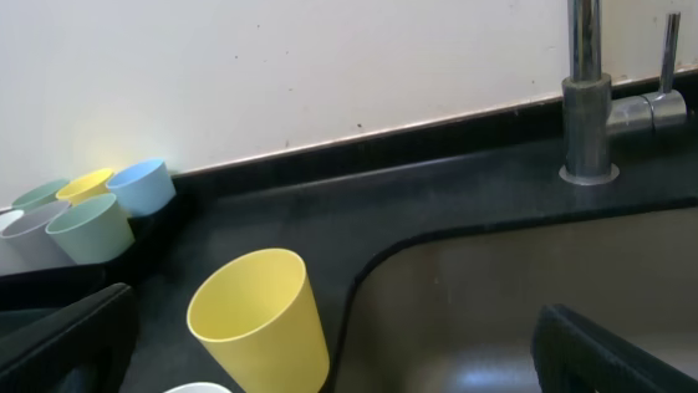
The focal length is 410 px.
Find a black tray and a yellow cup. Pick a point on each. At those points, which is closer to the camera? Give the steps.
Black tray: at (156, 226), depth ~ 48.2 cm
Yellow cup: at (253, 311), depth ~ 28.2 cm
Compare the depths: 28.2 < 48.2
Answer: yellow cup
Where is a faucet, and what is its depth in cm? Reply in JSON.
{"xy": [601, 118], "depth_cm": 35.5}
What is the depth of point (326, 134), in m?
0.52
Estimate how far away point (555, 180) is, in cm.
39.6
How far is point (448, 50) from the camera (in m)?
0.45
